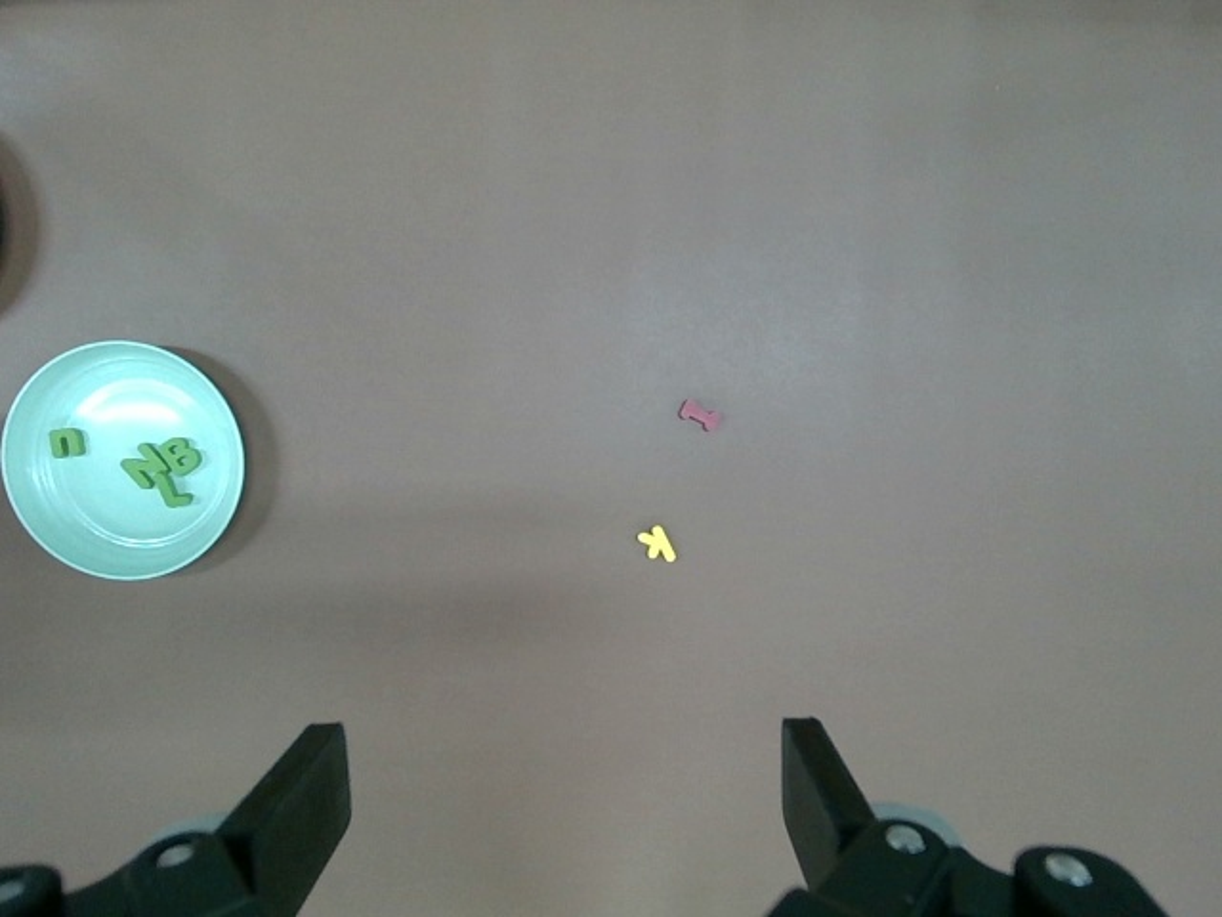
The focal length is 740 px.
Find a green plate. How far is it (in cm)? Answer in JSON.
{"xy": [121, 449], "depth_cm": 59.4}
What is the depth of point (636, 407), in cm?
60.0
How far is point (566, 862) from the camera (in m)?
0.636
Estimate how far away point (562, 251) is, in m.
0.587
